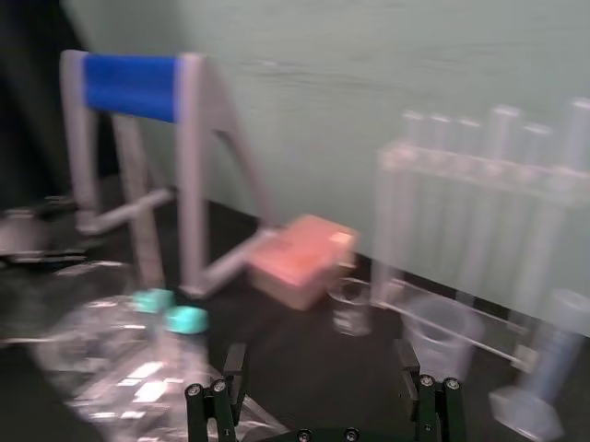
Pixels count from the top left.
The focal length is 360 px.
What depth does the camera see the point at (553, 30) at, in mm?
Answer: approximately 463 mm
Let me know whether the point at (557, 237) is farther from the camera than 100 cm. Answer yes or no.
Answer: no
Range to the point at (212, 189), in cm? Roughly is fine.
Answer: approximately 119 cm
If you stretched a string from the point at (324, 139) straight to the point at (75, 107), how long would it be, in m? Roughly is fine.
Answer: approximately 0.46 m
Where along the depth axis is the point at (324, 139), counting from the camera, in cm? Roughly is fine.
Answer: approximately 79 cm
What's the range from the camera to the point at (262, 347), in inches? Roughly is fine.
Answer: approximately 15 in
